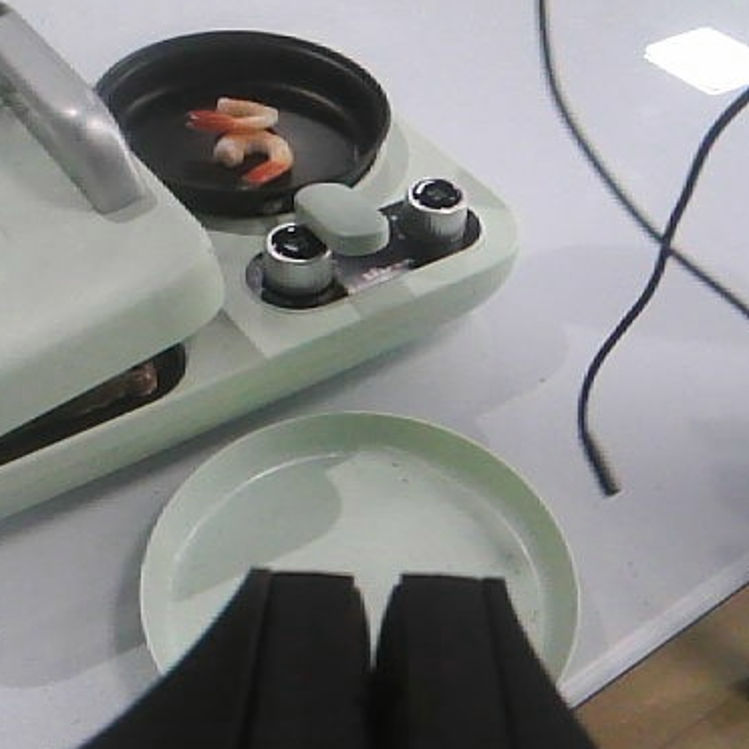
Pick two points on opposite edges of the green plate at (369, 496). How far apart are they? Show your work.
True span ≈ 18.2 cm
Edges: (150, 543), (564, 545)
Span in pixels = √((564 - 150)² + (545 - 543)²) = 414 px
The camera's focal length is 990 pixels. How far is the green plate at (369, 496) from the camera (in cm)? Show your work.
Depth = focal length · true span / span in pixels = 990 · 18.2 / 414 = 43.5 cm
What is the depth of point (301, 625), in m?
0.102
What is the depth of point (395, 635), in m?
0.102
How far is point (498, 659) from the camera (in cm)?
9.6
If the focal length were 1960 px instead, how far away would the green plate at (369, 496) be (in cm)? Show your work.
Depth = focal length · true span / span in pixels = 1960 · 18.2 / 414 = 86.2 cm
